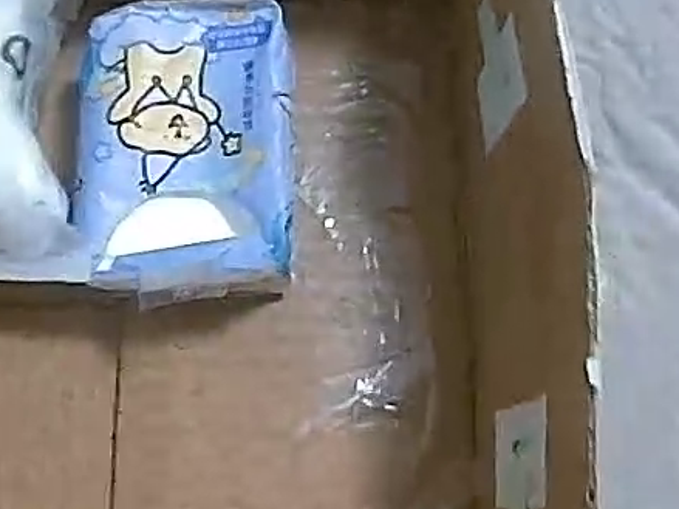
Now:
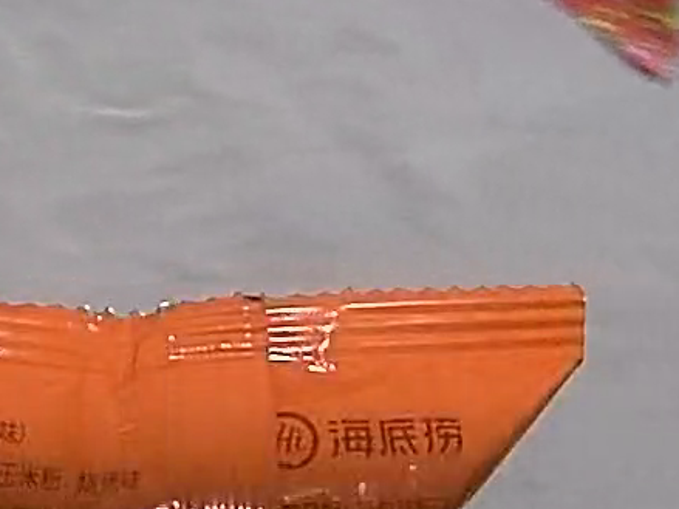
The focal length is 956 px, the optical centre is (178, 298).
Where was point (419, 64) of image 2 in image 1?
out of view
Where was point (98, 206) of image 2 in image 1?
out of view
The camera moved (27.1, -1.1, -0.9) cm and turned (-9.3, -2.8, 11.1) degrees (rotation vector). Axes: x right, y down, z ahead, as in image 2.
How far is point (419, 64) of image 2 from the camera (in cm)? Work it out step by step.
In image 1: out of view, so can't triangulate
Estimated depth ≈ 29.1 cm
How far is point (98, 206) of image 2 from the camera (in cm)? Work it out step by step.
In image 1: out of view, so can't triangulate
Estimated depth ≈ 30.6 cm
